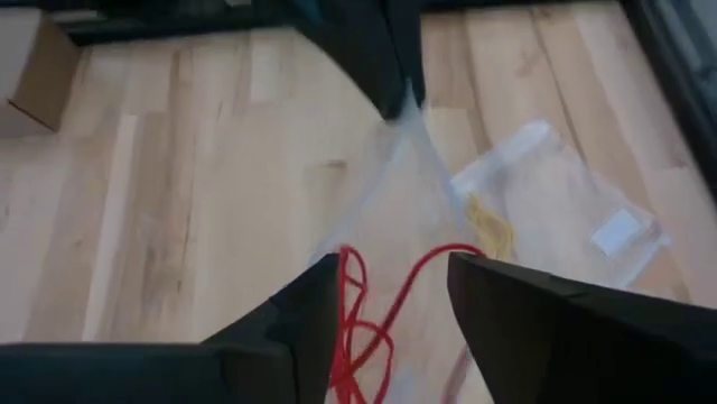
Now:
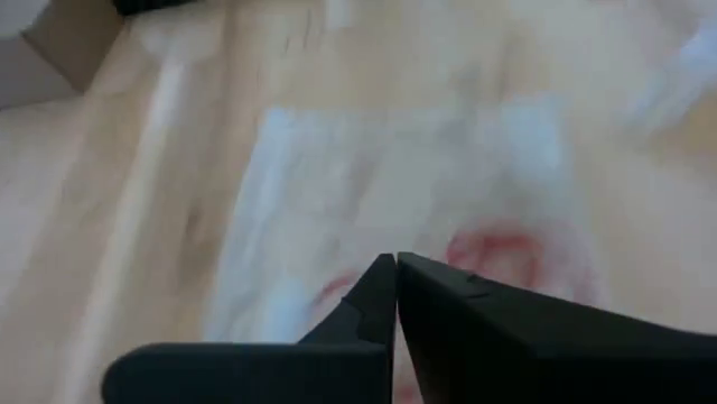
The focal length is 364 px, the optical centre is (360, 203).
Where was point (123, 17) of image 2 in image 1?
[80, 47]
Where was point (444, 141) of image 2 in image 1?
[311, 221]
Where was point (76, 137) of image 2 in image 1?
[57, 175]
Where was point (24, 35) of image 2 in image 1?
[10, 102]
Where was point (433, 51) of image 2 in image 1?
[321, 140]
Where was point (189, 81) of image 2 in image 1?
[143, 134]
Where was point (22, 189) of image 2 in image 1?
[22, 217]
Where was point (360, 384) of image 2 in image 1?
on the gripper
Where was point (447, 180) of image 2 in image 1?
[307, 249]
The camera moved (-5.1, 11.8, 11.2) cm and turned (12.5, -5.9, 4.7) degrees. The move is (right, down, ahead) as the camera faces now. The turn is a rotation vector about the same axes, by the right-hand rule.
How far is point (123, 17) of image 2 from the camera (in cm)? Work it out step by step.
In image 1: (80, 47)
Lens distortion: small
Corrected for the turn = (80, 47) rotated by (-12.5, 5.9, -4.7) degrees = (142, 160)
Disparity in y = 160 − 17 = 143 px
Pixels from centre = 160 − 203 = -43 px
Depth = (focal length × move down − pixels from centre × move ahead) ÷ disparity = (364 × 11.8 − (-43) × 11.2) ÷ 143 = (4295.2 − (-481.6)) ÷ 143 = 4776.8 ÷ 143 = 33.4 cm
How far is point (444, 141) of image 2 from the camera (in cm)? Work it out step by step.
In image 1: (311, 221)
Lens distortion: small
Corrected for the turn = (311, 221) rotated by (-12.5, 5.9, -4.7) degrees = (353, 305)
Disparity in y = 305 − 141 = 164 px
Pixels from centre = 305 − 203 = 102 px
Depth = (focal length × move down − pixels from centre × move ahead) ÷ disparity = (364 × 11.8 − 102 × 11.2) ÷ 164 = (4295.2 − 1142.4) ÷ 164 = 3152.8 ÷ 164 = 19.2 cm
